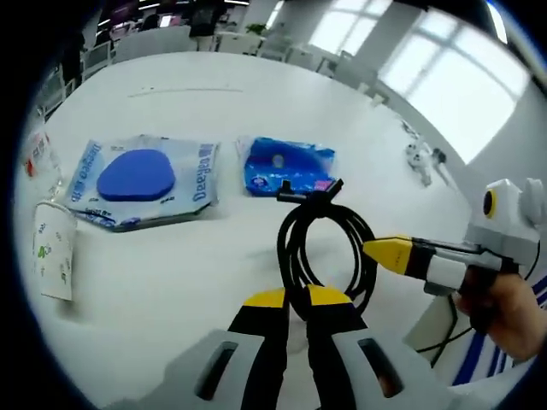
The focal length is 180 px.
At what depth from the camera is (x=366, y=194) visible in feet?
0.983

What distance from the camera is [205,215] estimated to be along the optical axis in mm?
171

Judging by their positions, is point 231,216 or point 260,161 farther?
point 260,161

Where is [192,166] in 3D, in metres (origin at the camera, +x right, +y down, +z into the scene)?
(-0.113, -0.050, 0.182)

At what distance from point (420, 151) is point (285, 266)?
730 millimetres

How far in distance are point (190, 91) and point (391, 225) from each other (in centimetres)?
49.4

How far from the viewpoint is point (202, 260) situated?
0.147m

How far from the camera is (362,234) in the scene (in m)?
0.159

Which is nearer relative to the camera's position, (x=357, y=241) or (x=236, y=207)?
(x=357, y=241)

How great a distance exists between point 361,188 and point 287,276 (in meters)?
0.241

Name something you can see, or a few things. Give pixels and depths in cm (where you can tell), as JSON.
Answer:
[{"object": "white bench", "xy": [188, 265], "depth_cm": 13.8}, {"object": "blue tissue pack", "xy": [286, 164], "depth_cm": 23.9}, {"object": "paper cup", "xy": [53, 261]}, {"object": "coiled black cable", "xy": [323, 249]}, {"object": "water bottle", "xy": [39, 159]}]

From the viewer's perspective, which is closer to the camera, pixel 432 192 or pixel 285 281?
pixel 285 281

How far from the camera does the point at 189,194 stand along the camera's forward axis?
0.542ft

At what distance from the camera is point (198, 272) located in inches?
5.46

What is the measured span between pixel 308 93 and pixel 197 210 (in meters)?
0.552

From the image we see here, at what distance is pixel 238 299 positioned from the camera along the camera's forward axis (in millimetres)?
140

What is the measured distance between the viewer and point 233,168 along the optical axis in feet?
0.718

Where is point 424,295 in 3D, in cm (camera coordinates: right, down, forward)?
(23.0, 14.8, 22.5)
